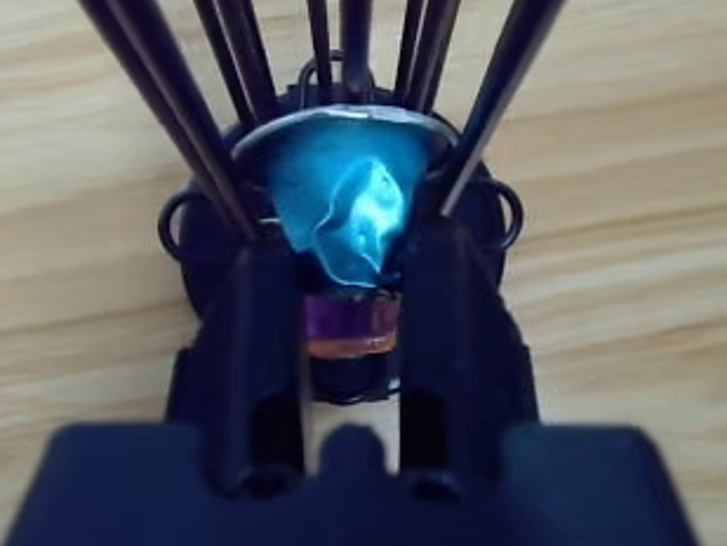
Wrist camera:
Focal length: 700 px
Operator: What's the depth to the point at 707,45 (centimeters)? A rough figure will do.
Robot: 26
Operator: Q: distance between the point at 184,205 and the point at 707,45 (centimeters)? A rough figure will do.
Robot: 20
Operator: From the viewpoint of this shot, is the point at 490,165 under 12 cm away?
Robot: no
